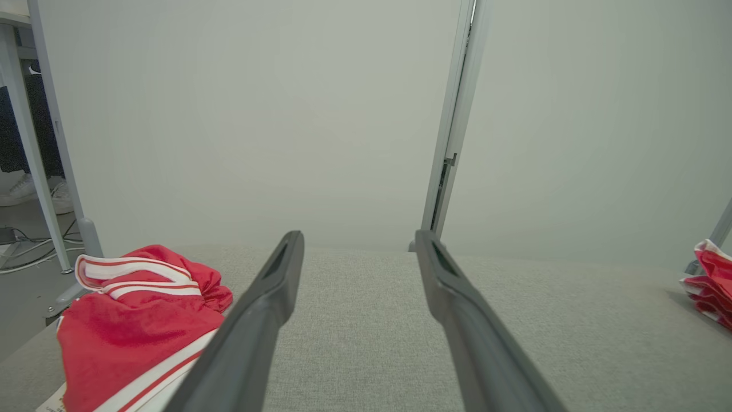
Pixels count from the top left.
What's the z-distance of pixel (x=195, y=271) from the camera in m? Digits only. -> 0.296
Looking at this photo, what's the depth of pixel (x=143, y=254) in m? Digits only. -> 0.293
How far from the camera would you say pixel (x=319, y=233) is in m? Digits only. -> 0.796
